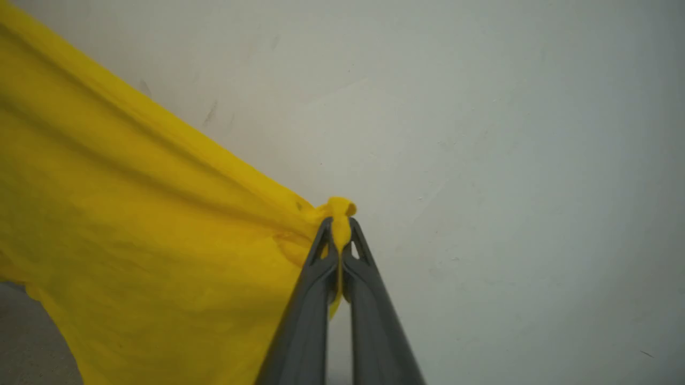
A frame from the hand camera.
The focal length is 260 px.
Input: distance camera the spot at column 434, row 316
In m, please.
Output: Roughly 0.347 metres.
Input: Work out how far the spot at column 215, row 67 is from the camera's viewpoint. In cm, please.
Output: Its depth is about 22.4 centimetres.
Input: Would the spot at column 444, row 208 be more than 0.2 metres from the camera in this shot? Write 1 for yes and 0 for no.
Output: 1
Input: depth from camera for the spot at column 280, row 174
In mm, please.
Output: Estimated at 266 millimetres.
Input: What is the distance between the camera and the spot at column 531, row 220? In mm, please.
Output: Its depth is about 266 millimetres.
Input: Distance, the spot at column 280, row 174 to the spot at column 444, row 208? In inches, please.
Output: Estimated: 6.7 inches.
